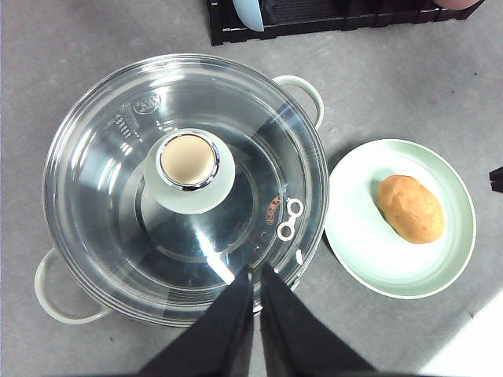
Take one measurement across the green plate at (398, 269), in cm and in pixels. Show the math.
Real size ≈ 20.5 cm
Edge pixels: (393, 296), (409, 142)
Size in pixels = √((409 - 393)² + (296 - 142)²) = 155 px
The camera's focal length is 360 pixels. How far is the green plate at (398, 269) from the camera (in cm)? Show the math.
Depth = focal length · real size / size in pixels = 360 · 20.5 / 155 = 47.6 cm
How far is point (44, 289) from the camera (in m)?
0.297
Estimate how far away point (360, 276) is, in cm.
44.7
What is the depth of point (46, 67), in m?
0.468
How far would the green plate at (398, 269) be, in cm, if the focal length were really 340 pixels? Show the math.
Depth = focal length · real size / size in pixels = 340 · 20.5 / 155 = 45.0 cm
